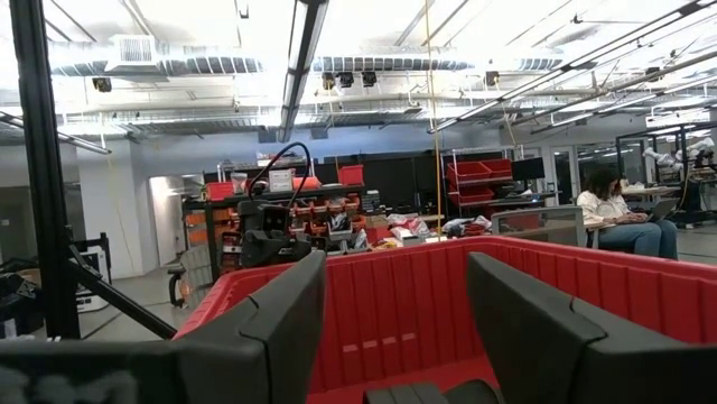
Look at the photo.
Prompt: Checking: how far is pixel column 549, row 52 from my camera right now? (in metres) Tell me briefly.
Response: The z-distance from the camera to pixel column 549, row 52 is 4.41m.

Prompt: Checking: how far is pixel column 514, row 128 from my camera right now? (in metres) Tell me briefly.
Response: The z-distance from the camera to pixel column 514, row 128 is 5.55m.

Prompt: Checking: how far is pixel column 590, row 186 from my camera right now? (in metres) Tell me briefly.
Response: The z-distance from the camera to pixel column 590, row 186 is 3.45m.

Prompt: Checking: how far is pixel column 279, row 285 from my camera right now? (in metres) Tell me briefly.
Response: The z-distance from the camera to pixel column 279, row 285 is 0.08m.

